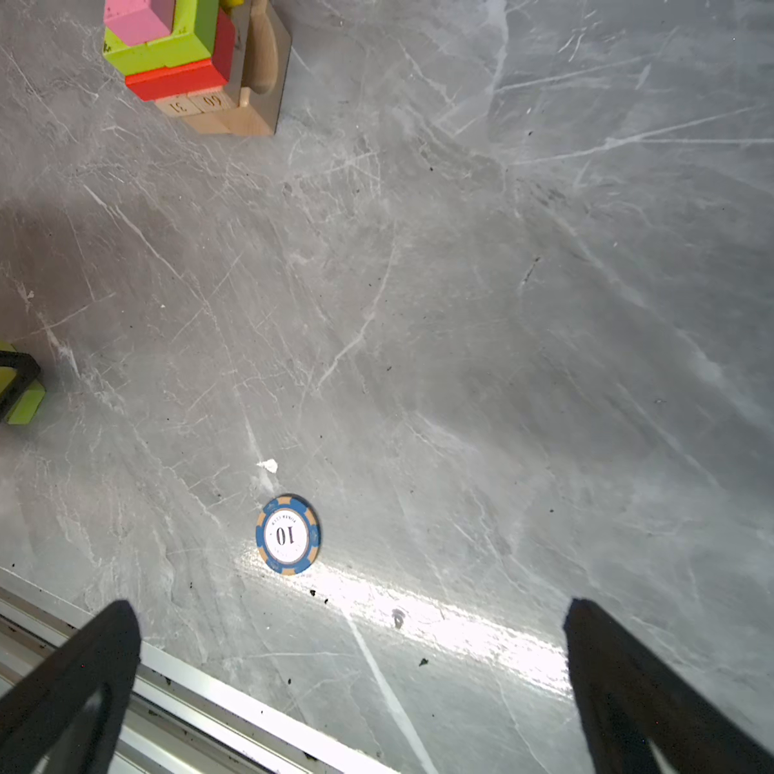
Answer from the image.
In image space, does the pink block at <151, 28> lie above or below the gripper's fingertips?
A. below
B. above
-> B
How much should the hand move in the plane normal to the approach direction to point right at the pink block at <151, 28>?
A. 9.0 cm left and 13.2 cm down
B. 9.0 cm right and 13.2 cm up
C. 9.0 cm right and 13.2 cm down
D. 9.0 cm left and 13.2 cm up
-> D
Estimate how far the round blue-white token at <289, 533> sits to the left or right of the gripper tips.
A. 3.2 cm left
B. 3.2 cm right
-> A
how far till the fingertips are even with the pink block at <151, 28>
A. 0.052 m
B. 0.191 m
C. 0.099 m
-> B
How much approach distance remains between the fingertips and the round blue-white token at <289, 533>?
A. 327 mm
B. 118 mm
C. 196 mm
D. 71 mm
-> B
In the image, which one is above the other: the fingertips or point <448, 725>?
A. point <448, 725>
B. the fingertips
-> B
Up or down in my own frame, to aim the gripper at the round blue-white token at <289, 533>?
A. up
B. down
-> B
